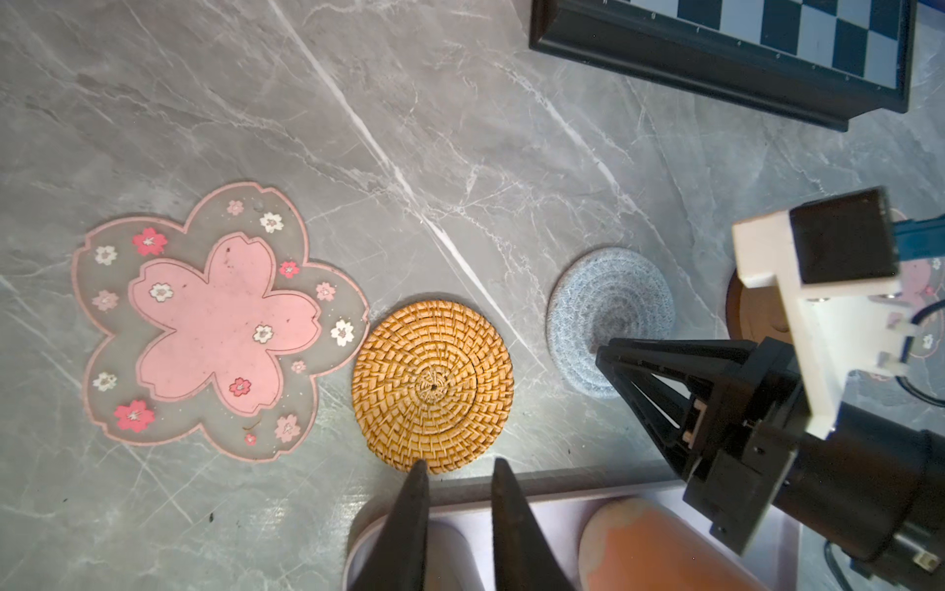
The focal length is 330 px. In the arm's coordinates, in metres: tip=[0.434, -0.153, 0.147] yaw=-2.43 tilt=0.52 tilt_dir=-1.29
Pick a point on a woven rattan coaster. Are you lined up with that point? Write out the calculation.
Woven rattan coaster: pixel (431, 388)
Spot straight below the gripper: (412, 374)
Offset right in the image: about 0.013 m
Offset up in the image: about -0.011 m
Image right, in the arm's axes = (cos(yaw), sin(yaw)) = (cos(-2.43), sin(-2.43)) = (-0.757, -0.653)
Image up, in the arm's axes = (-sin(yaw), cos(yaw)) = (0.653, -0.757)
Move = offset right * image right + offset up * image up = 0.013 * (-0.757, -0.653) + (-0.011) * (0.653, -0.757) = (-0.017, 0.000) m
Target = tip + move = (0.434, -0.153) + (-0.017, 0.000) = (0.417, -0.153) m
Distance to move = sqrt((-0.017)^2 + 0.000^2) = 0.017 m
Lined up (within 0.02 m)? 0.017 < 0.02, so yes
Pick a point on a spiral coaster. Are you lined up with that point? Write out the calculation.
Spiral coaster: pixel (612, 298)
Spot straight below the gripper: (412, 374)
Offset right in the image: about 0.148 m
Offset up in the image: about 0.044 m
Image right, in the arm's axes = (cos(yaw), sin(yaw)) = (cos(-2.43), sin(-2.43)) = (-0.757, -0.653)
Image up, in the arm's axes = (-sin(yaw), cos(yaw)) = (0.653, -0.757)
Move = offset right * image right + offset up * image up = 0.148 * (-0.757, -0.653) + 0.044 * (0.653, -0.757) = (-0.083, -0.130) m
Target = tip + move = (0.434, -0.153) + (-0.083, -0.130) = (0.351, -0.283) m
Distance to move = sqrt((-0.083)^2 + (-0.130)^2) = 0.154 m
Lined up (within 0.02 m)? 0.154 >= 0.02, so no
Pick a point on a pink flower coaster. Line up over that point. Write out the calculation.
Pink flower coaster: pixel (211, 309)
Spot straight below the gripper: (412, 374)
Offset right in the image: about -0.116 m
Offset up in the image: about 0.042 m
Image right, in the arm's axes = (cos(yaw), sin(yaw)) = (cos(-2.43), sin(-2.43)) = (-0.757, -0.653)
Image up, in the arm's axes = (-sin(yaw), cos(yaw)) = (0.653, -0.757)
Move = offset right * image right + offset up * image up = -0.116 * (-0.757, -0.653) + 0.042 * (0.653, -0.757) = (0.115, 0.044) m
Target = tip + move = (0.434, -0.153) + (0.115, 0.044) = (0.549, -0.109) m
Distance to move = sqrt(0.115^2 + 0.044^2) = 0.123 m
Lined up already (within 0.02 m)? 0.123 >= 0.02, so no
